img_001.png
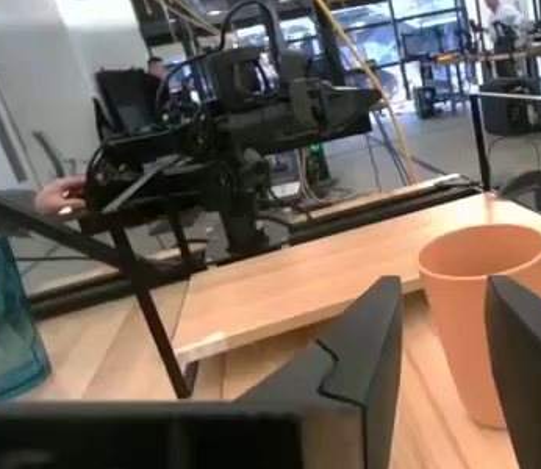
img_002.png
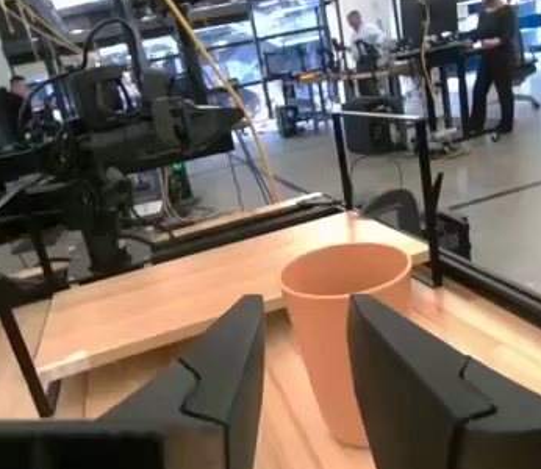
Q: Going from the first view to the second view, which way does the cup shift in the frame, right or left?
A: left
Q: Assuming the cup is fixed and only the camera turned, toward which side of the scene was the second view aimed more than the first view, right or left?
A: right
